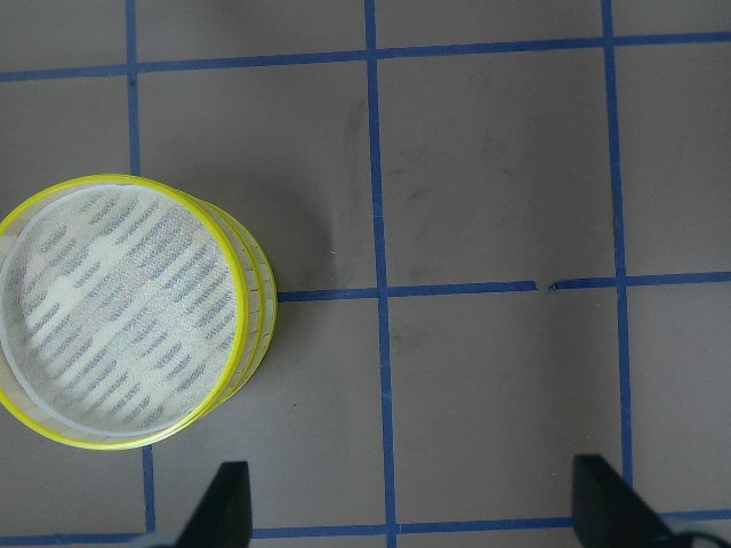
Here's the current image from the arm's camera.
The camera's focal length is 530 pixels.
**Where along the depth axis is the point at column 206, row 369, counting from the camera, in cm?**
~44.2 centimeters

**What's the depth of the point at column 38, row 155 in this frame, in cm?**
~53.1 centimeters

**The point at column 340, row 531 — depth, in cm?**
~53.2 centimeters

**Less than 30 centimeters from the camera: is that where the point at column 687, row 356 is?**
no

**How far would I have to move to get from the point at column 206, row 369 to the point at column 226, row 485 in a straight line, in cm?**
~33.1 centimeters

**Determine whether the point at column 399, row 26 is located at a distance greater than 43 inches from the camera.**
no

